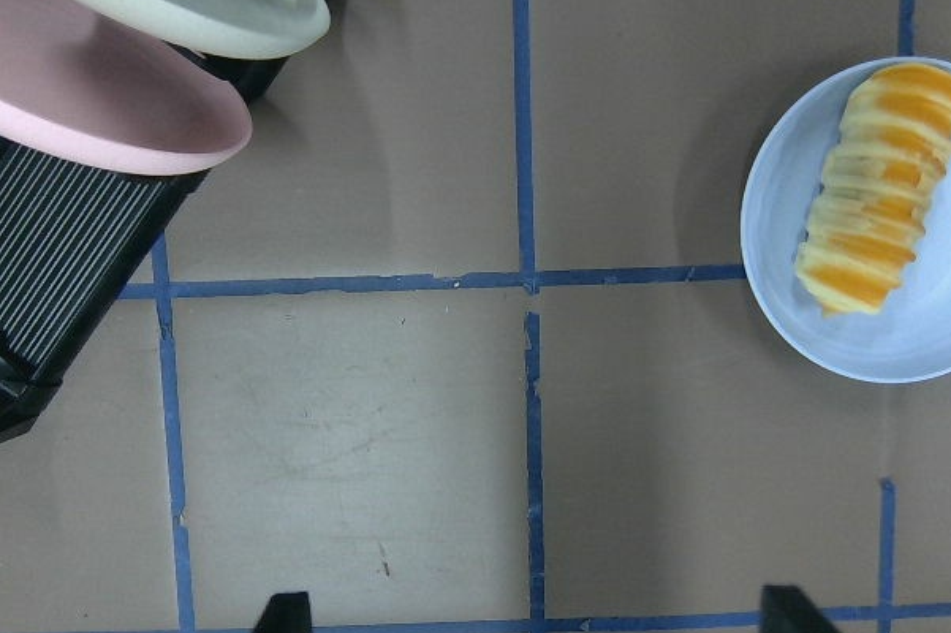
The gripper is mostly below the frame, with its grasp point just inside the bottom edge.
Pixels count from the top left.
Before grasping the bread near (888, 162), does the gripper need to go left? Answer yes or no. no
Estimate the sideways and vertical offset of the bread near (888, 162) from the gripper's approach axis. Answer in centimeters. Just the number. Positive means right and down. (22.8, -13.2)
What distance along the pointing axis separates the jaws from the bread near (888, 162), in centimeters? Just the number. 28.6
